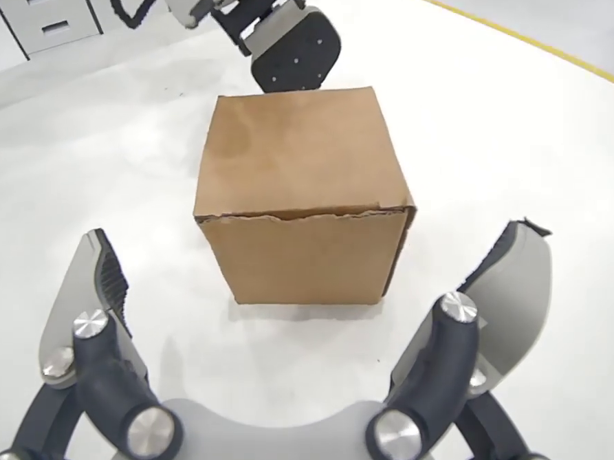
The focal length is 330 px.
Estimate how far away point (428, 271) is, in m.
0.19
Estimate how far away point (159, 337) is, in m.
0.18
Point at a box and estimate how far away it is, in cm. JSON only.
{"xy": [307, 210], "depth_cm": 12.3}
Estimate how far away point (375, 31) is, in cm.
37.1
